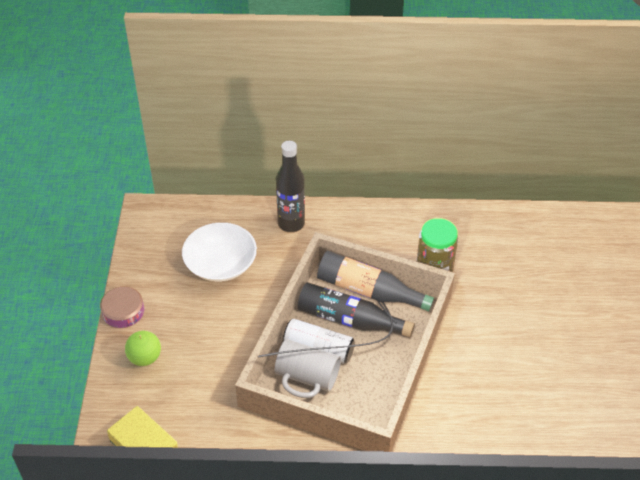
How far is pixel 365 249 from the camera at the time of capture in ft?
6.845

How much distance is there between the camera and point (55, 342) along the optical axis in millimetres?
3101

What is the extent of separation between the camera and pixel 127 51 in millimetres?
4004

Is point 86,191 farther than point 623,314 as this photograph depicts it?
Yes

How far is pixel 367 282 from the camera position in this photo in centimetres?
200.4

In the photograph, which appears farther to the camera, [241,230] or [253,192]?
[253,192]

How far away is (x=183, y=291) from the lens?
2.110 meters

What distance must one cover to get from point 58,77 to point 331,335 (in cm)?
232.7

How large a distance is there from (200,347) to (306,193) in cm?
80.4

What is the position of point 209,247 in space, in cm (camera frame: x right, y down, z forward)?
(-23.5, 1.6, 217.6)

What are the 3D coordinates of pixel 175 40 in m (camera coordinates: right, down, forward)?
(-0.331, -0.457, 2.345)

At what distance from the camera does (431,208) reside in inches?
89.08

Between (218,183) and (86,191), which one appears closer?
(218,183)

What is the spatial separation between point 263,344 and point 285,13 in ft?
7.318

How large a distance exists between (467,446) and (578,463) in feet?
1.180

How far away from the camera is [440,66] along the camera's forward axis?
238.5cm

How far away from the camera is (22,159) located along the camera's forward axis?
361.2 cm

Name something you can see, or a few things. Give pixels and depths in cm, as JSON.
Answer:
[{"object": "bottle", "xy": [290, 191], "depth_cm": 211.7}, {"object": "mug", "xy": [307, 368], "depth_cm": 191.1}]
